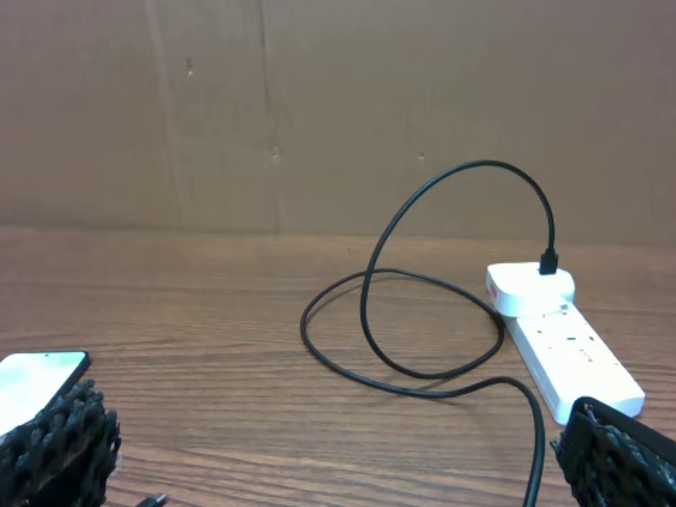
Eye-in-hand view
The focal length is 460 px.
1. Along the gripper's pointing direction, how far is the fingertip plane from the phone?
(1) 0.132 m (2) 0.370 m (3) 0.221 m
(3) 0.221 m
2. How much left-right adjustment before the fingers are lined up with the phone?
(1) right: 0.256 m (2) left: 0.256 m
(2) left: 0.256 m
